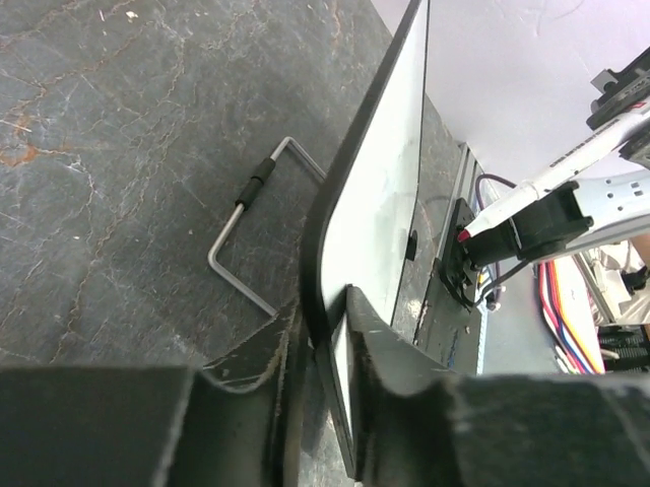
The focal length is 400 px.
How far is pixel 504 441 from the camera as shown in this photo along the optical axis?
0.030 metres

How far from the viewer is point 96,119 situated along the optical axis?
219 millimetres

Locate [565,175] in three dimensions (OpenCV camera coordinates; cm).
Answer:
(9.0, -2.7, 15.1)

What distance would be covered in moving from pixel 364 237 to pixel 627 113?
0.111 meters

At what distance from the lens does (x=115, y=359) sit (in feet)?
0.608

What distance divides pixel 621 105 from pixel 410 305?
285 millimetres

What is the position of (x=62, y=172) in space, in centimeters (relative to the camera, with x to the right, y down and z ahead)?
(-13.4, -3.6, 19.6)

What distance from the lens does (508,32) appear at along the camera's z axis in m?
0.640

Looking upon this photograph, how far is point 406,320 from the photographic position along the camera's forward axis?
394 millimetres

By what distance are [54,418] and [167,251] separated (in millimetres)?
206

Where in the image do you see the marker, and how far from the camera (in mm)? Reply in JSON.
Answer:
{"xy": [527, 198], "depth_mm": 156}

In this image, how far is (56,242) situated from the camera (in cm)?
18.4

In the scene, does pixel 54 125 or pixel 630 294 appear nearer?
pixel 54 125

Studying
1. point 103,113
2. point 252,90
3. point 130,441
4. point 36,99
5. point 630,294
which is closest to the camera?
point 130,441

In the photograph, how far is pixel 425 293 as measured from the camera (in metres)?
0.441

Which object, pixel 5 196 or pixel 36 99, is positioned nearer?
pixel 5 196

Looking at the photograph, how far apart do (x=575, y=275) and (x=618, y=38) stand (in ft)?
1.983

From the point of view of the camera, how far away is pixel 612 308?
4.388 feet
